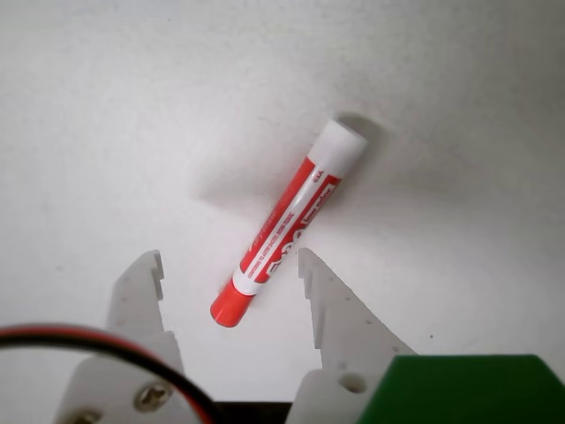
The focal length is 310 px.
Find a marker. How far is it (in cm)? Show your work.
Location: (338, 147)
Opposite edges: (269, 216), (300, 236)
Size in pixels = √((300 − 269)² + (236 − 216)²) = 37 px
Actual size ≈ 1.4 cm
Depth = focal length × actual size / size in pixels = 310 × 1.4 / 37 = 11.7 cm
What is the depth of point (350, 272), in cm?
15.0
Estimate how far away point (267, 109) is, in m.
0.115
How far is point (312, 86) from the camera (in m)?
0.111
